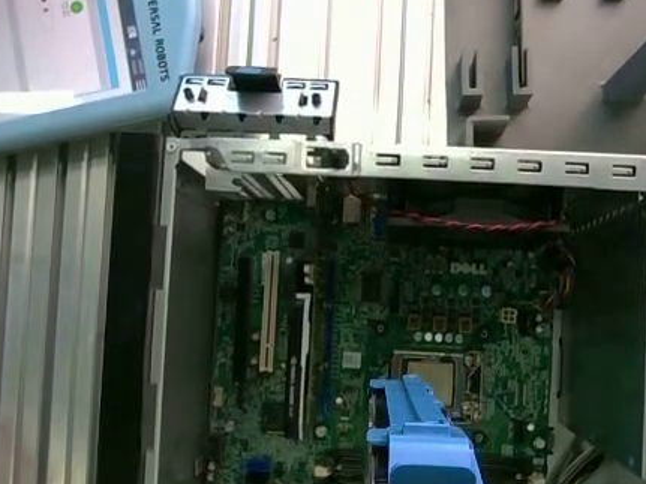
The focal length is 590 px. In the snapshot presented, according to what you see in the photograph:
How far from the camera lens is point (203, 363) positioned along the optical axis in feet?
1.30

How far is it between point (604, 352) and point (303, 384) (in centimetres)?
17.8

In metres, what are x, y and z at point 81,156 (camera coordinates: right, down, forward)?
(-0.184, -0.065, 0.481)

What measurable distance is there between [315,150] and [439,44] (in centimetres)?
22.6

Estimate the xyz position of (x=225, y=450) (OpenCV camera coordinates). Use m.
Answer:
(-0.069, 0.149, 0.422)

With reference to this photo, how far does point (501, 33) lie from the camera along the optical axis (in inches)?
17.56

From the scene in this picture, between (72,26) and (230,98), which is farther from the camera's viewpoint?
(72,26)

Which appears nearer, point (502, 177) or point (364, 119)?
point (502, 177)

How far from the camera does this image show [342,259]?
430mm

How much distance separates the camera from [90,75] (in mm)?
454

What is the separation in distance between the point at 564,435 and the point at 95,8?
0.46 meters

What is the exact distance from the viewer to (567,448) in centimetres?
40.5

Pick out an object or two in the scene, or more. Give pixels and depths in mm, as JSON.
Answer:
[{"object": "motherboard", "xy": [400, 312], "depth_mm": 421}, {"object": "pendant", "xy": [39, 29], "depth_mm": 465}]

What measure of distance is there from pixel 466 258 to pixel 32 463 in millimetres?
363

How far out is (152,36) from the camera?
0.44 metres

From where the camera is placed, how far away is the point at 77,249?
47.4cm

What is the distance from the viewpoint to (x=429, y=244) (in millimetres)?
407

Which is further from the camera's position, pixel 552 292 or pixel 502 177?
pixel 552 292
